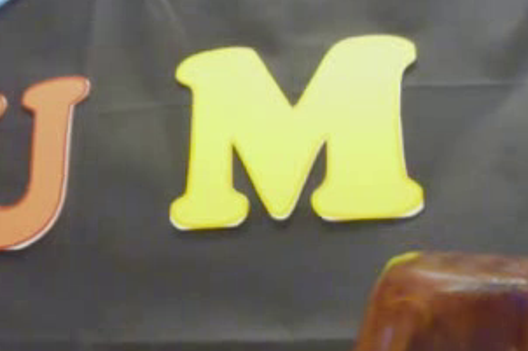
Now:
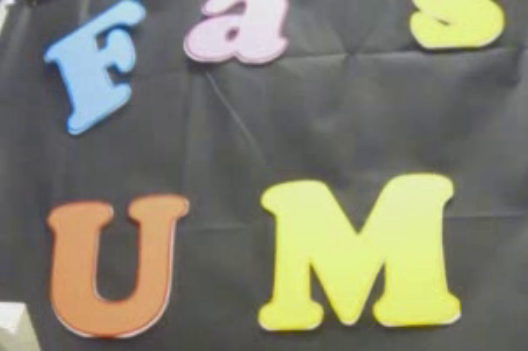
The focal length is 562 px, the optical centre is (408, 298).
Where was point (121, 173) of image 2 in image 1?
[18, 60]
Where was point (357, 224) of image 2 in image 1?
[293, 95]
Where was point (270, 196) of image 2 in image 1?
[186, 67]
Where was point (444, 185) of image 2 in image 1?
[405, 48]
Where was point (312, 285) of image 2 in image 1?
[235, 171]
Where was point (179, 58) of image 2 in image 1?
out of view
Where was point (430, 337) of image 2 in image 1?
[385, 235]
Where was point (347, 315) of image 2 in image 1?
[278, 207]
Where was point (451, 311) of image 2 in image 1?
[412, 201]
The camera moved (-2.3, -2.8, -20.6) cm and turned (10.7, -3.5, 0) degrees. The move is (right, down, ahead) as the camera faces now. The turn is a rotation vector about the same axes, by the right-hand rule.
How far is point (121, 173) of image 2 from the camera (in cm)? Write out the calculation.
Match in image 1: (18, 60)
Lens distortion: too large to triangulate
Depth: about 98.1 cm
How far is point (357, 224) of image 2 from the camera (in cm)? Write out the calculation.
Match in image 1: (293, 95)
Lens distortion: too large to triangulate
Depth: about 96.8 cm
